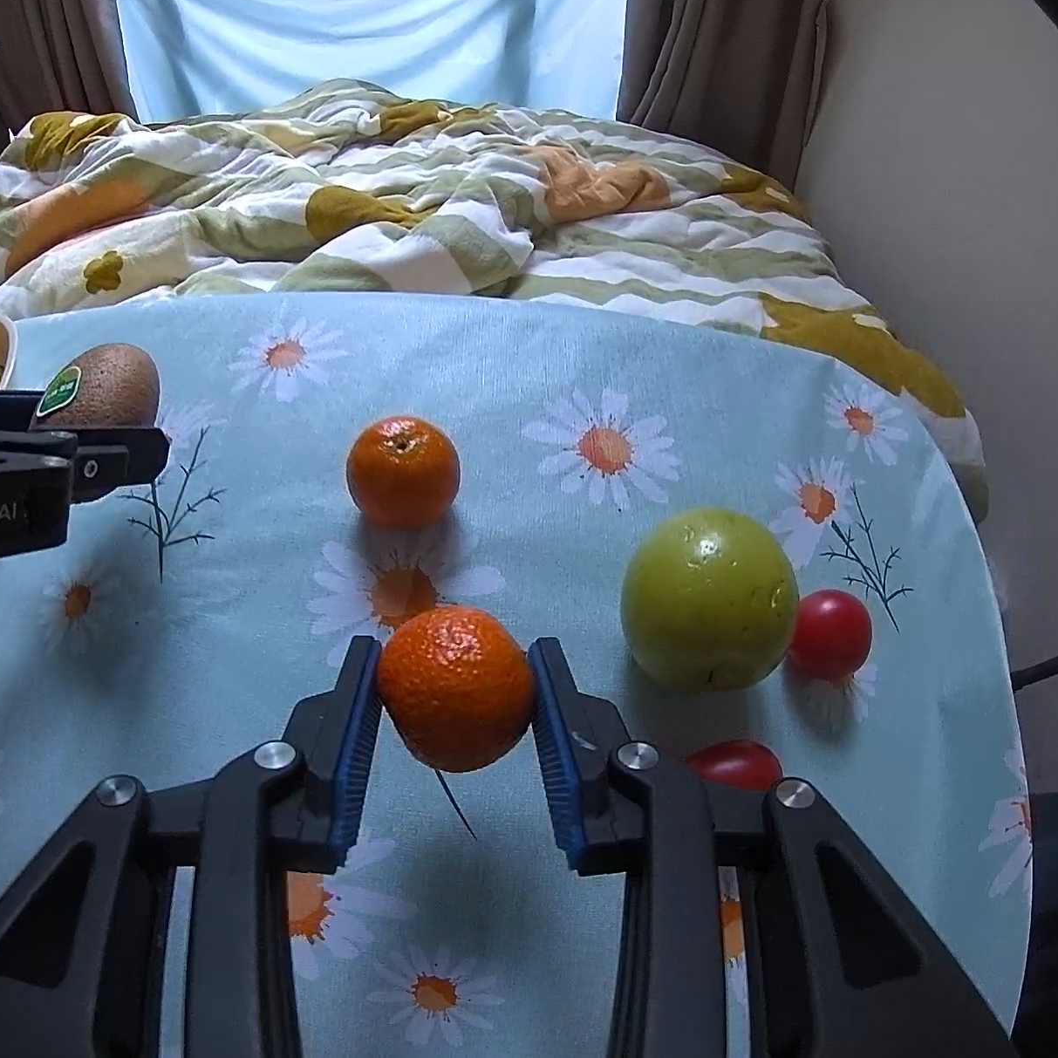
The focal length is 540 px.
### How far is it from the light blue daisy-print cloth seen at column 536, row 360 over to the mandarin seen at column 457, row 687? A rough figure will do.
Best guess: 17 cm.

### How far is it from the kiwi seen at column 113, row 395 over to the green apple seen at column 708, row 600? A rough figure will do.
Best guess: 18 cm.

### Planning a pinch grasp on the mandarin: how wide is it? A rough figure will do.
Just about 3 cm.

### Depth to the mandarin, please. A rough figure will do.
It's roughly 10 cm from the lens.

